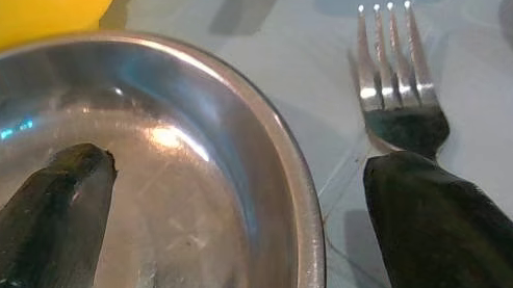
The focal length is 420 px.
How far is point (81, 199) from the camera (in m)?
0.080
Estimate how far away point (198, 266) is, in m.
0.121
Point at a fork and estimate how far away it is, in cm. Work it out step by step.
Position in the image: (403, 113)
Opposite edges: (359, 94), (429, 73)
Size in the image = sqrt((429 - 359)^2 + (94 - 73)^2) = 73 px
Actual size: about 2.4 cm
Depth = focal length * actual size / size in the image = 420 * 2.4 / 73 = 13.8 cm
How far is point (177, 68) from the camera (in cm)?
13.7
